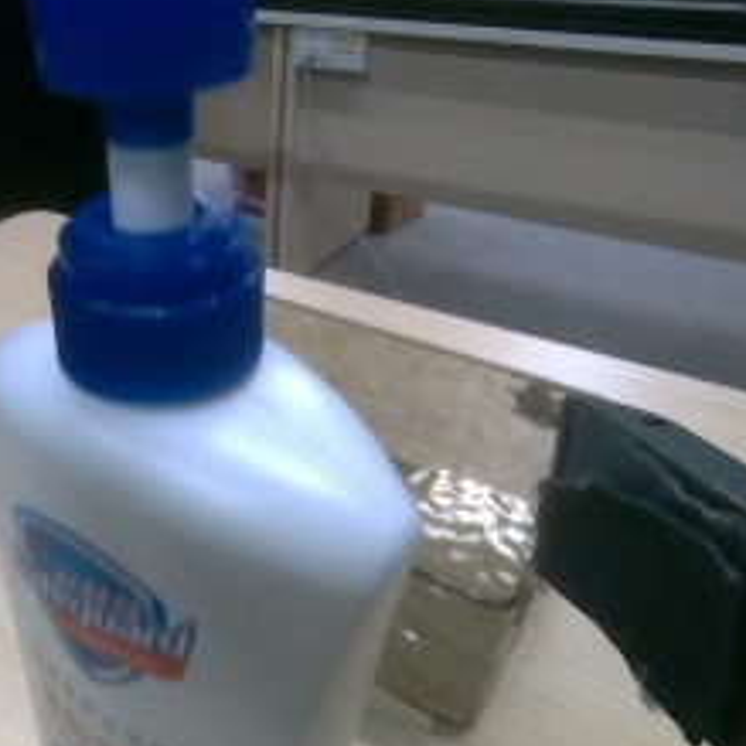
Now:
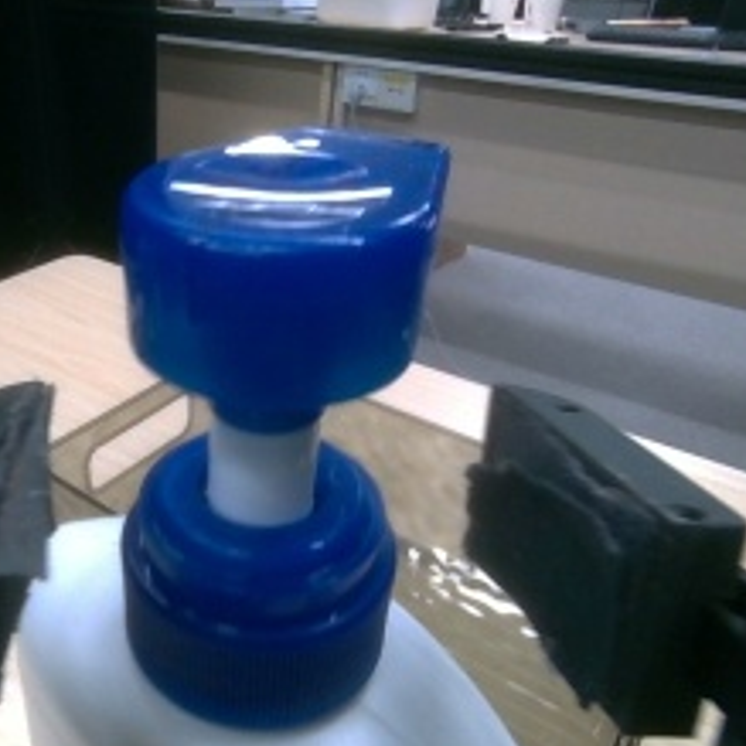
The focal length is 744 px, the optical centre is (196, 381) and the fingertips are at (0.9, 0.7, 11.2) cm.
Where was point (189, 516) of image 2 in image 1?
[96, 229]
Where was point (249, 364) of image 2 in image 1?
[121, 61]
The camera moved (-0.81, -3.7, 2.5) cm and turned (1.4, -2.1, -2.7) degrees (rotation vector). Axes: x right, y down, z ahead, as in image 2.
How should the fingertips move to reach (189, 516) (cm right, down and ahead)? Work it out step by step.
Same point in image 1: (96, 229)
Lens distortion: small
Without the rotation = (96, 229) rotated by (-1.4, 2.1, 2.7) degrees = (131, 245)
Shift in y = 245 − 516 = -271 px
Pixels from centre = 245 − 381 = -136 px
Depth = (focal length × move down − pixels from centre × move ahead) / shift = (744 × (-3.7) − (-136) × 2.5) / (-271) = (-2752.8 − (-340)) / (-271) = -2412.8 / (-271) = 8.9 cm
Right of the camera = (x − centre x) × depth / focal length = (189 − 196) × 8.9 / 744 = -0.1 cm
Down from the camera = (y − centre y) × depth / focal length = (516 − 381) × 8.9 / 744 = 1.6 cm
Offset = (right, down, depth) − fingertips = (-0.1, 1.6, 8.9) − (0.9, 0.7, 11.2) = (-1.0, 0.9, -2.3) cm
Between the fingers? maybe
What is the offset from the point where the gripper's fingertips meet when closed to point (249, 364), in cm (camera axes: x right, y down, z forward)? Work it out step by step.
Same point in image 1: (121, 61)
Lens distortion: small
Without the rotation = (121, 61) rotated by (-1.4, 2.1, 2.7) degrees = (164, 81)
Shift in y = 81 − 364 = -283 px
Pixels from centre = 81 − 381 = -300 px
Depth = (focal length × move down − pixels from centre × move ahead) / shift = (744 × (-3.7) − (-300) × 2.5) / (-283) = (-2752.8 − (-750)) / (-283) = -2002.8 / (-283) = 7.1 cm
Right of the camera = (x − centre x) × depth / focal length = (249 − 196) × 7.1 / 744 = 0.5 cm
Down from the camera = (y − centre y) × depth / focal length = (364 − 381) × 7.1 / 744 = -0.2 cm
Offset = (right, down, depth) − fingertips = (0.5, -0.2, 7.1) − (0.9, 0.7, 11.2) = (-0.4, -0.9, -4.1) cm
Between the fingers? no
